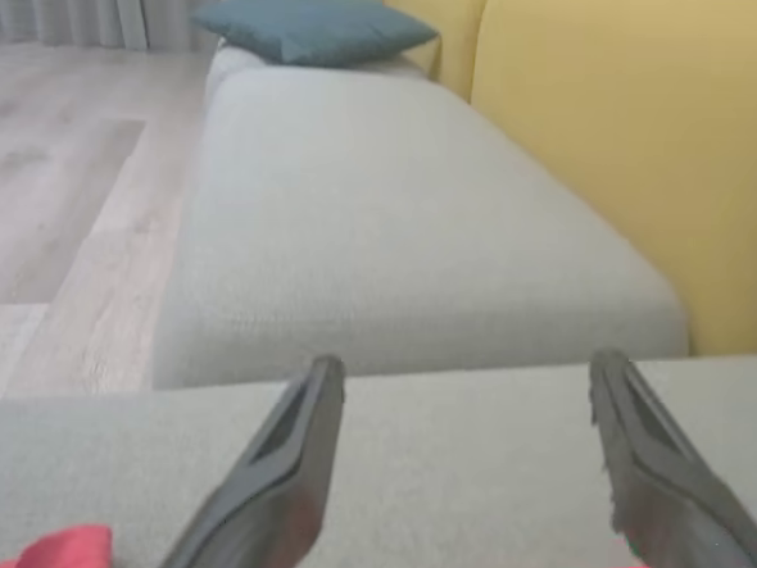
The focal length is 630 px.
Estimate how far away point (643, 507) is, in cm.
8.0
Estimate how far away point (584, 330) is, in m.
0.65
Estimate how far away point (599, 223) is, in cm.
84.6
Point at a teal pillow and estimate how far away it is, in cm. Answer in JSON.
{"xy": [313, 25], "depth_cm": 151.1}
